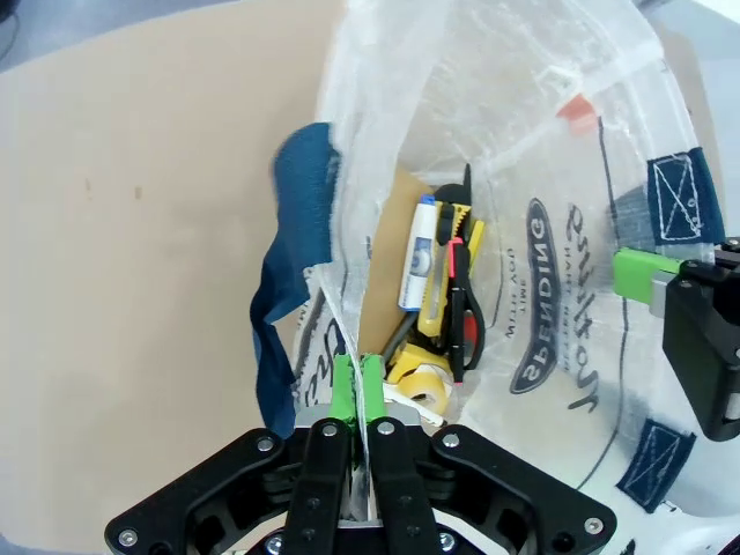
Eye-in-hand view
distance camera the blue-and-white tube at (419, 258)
The depth of the blue-and-white tube at (419, 258) is 0.381 m.
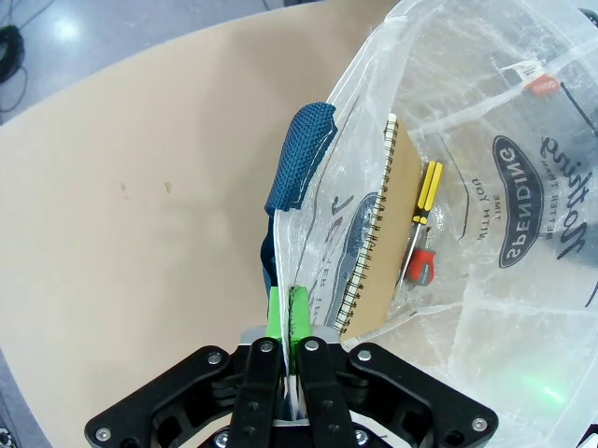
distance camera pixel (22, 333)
The depth of pixel (22, 333) is 0.367 m.
